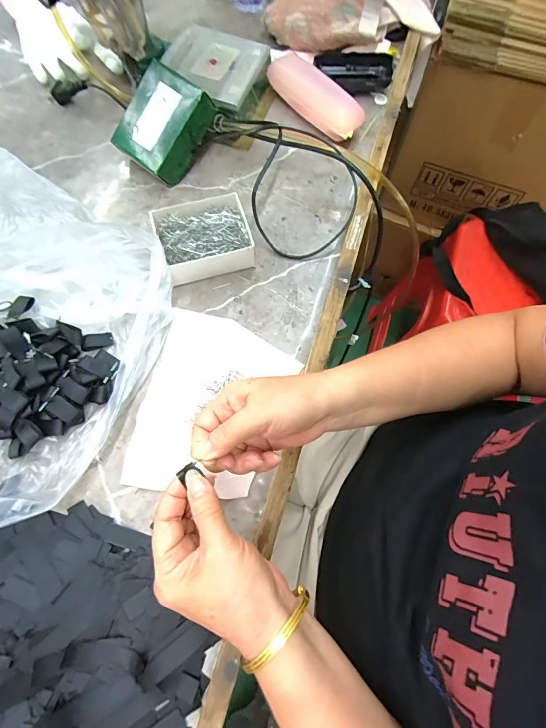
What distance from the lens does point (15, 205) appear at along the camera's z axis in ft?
1.34

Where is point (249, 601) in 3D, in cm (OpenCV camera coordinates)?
(-1.4, 14.2, 22.1)

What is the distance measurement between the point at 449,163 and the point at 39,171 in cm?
67.6

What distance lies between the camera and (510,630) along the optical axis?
18.8 cm

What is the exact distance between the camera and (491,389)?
32.8 cm

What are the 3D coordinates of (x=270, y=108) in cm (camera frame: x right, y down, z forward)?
(-0.3, -36.4, 52.4)

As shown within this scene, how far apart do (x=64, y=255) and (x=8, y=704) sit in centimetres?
38.5

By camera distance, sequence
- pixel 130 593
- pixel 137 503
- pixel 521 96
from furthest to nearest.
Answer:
pixel 521 96 → pixel 137 503 → pixel 130 593

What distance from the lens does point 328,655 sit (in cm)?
24.6

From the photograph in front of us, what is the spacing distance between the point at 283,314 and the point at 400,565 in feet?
0.87

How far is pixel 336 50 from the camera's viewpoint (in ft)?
1.71

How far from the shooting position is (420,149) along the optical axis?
677 millimetres

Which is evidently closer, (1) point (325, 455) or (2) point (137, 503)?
(2) point (137, 503)

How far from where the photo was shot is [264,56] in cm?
49.5

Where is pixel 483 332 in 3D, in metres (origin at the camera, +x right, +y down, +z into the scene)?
(0.190, -0.029, 0.332)

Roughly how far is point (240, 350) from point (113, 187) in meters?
0.28

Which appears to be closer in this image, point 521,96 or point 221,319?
point 221,319

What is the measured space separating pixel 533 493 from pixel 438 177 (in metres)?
0.70

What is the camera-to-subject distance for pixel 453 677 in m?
0.19

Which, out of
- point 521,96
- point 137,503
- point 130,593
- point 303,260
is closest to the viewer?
point 130,593

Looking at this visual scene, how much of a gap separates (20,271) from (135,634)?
0.37 meters

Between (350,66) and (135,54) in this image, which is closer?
(135,54)

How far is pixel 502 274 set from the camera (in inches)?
25.20
